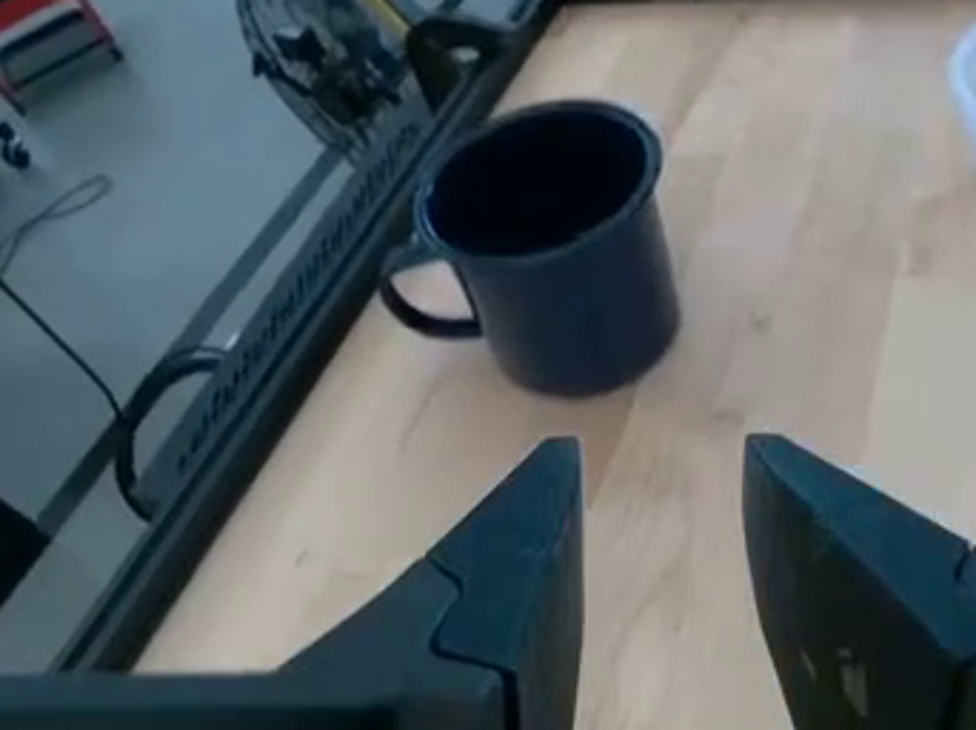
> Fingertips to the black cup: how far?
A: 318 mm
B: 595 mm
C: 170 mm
A: 318 mm
